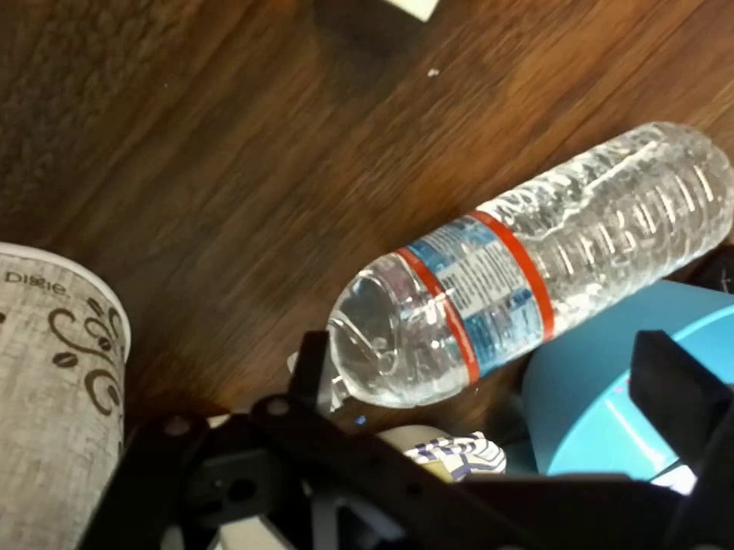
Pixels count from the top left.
I need to know: is the spot at [37, 418] over 400 mm from the camera? Write 1 for yes and 0 for no. 0
Give me the range from the camera to the spot at [485, 36]. 201 mm
Work out how far the spot at [37, 418] is from the spot at [295, 406]. 76 mm
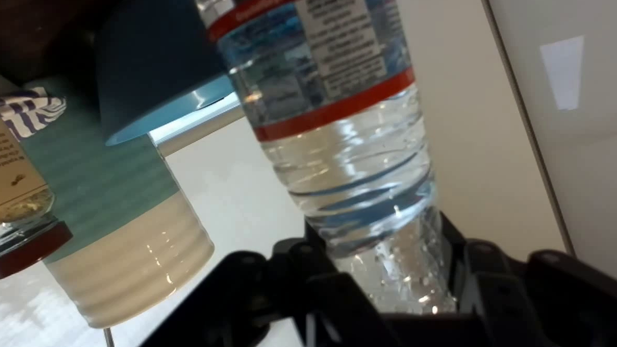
I need to know: is the spot at [564, 100] over 2100 mm from the camera? Write 1 for yes and 0 for no. 0
Give me the range from the camera to the spot at [466, 203]. 1391 mm
Work out how far the spot at [402, 270] is from the spot at [222, 41]. 97 mm
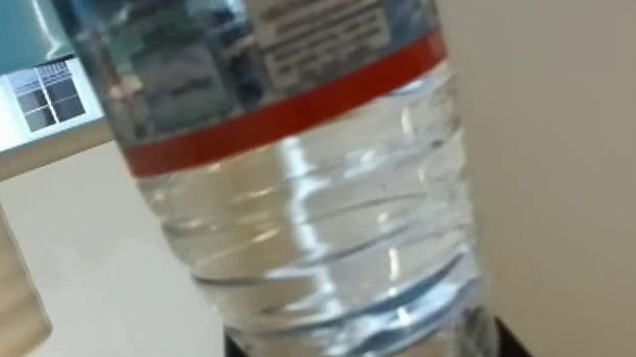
I need to know: is the spot at [26, 150] over 690 mm from the camera? Write 1 for yes and 0 for no. 1
Give me the range from the camera to the spot at [514, 241]. 1411 mm
Work out how far the spot at [46, 157] is from the spot at [64, 164]. 28 mm
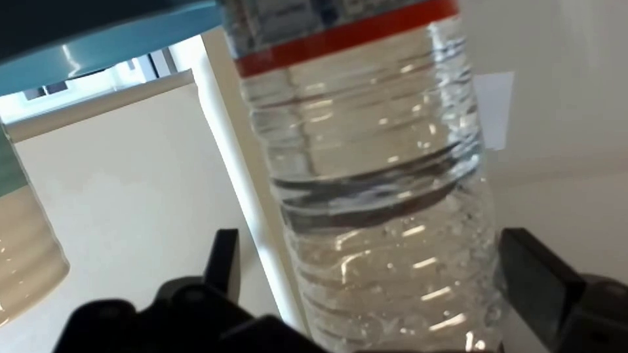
I need to know: is the spot at [334, 185] over 300 mm from the camera? Write 1 for yes and 0 for no. 0
Give me the range from the camera to the spot at [75, 52]. 326 mm
Work out how far the spot at [477, 26] is from the spot at [175, 103]. 733 mm
